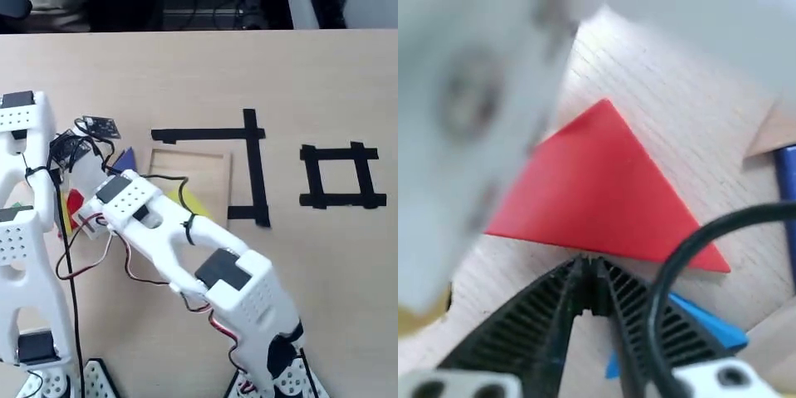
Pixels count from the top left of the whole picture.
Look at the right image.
Q1. Estimate the distance between the camera and the red triangle seen at 599,183.
A. 240 millimeters
B. 128 millimeters
A1. B

Q2. From the viewpoint of this shot, is the point at 556,286 under 200 millimeters away?
A. No
B. Yes
A2. B

Q3. what is distance between the point at 783,280 and the point at 619,330
A. 65 millimeters
B. 31 millimeters
C. 137 millimeters
A3. A

Q4. is the point at 619,330 more distant from the lens than the point at 775,177
A. Yes
B. No
A4. B

Q5. Need depth of the point at 667,96 from the camera.
A. 122 millimeters
B. 75 millimeters
A5. A

Q6. Estimate depth: the point at 705,279.
A. 90 millimeters
B. 128 millimeters
C. 63 millimeters
D. 183 millimeters
A6. B

